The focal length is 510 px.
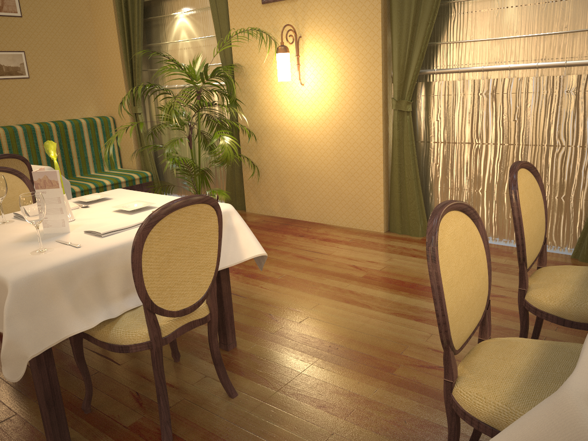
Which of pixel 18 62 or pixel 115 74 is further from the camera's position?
pixel 115 74

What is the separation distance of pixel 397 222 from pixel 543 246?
2.11m

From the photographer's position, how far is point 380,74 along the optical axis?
409cm

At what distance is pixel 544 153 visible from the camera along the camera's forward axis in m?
3.67

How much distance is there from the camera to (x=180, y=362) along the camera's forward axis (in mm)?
2568

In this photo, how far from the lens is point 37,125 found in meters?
5.76

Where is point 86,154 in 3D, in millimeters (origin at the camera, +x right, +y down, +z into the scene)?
(-2541, -812, 6234)

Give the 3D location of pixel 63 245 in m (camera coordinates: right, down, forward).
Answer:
(-0.92, 0.10, 2.03)

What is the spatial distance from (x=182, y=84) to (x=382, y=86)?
274cm

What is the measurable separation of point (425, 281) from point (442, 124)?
1400 mm

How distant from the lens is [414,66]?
3.93 m

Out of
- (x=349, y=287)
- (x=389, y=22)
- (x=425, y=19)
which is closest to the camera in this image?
(x=349, y=287)

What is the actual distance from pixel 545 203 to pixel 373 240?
205cm

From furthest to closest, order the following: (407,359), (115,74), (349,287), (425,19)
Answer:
(115,74)
(425,19)
(349,287)
(407,359)

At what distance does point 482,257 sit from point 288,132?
337 centimetres

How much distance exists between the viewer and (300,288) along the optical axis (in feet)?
11.1

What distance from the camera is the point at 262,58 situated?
4.79 meters

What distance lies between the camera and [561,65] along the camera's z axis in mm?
3446

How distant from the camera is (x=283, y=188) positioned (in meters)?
5.04

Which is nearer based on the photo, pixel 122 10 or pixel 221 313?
pixel 221 313

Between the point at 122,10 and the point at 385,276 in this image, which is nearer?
the point at 385,276

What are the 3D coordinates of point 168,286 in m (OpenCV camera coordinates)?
(-0.47, 0.25, 1.91)

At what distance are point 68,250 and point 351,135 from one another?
2927 mm
